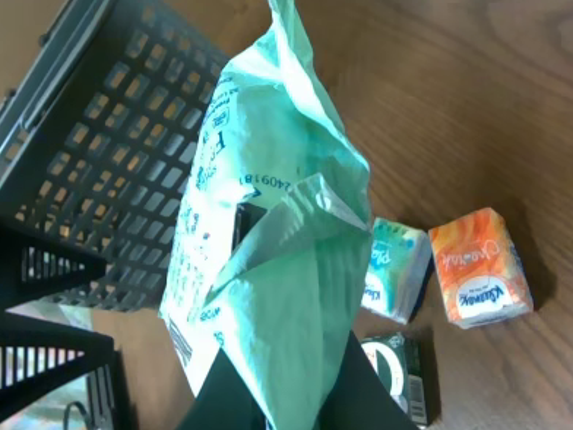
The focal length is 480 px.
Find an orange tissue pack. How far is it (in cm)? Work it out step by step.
Position in the image: (480, 272)
Edge pixels: (462, 216), (493, 320)
Size in pixels = √((493 - 462)² + (320 - 216)²) = 109 px
True size ≈ 7.7 cm
Distance = focal length · true size / size in pixels = 480 · 7.7 / 109 = 33.9 cm
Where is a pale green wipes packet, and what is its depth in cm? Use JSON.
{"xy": [262, 299], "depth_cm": 7.0}
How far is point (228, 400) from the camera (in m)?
0.061
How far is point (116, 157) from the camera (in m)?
0.506
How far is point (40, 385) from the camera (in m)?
0.244
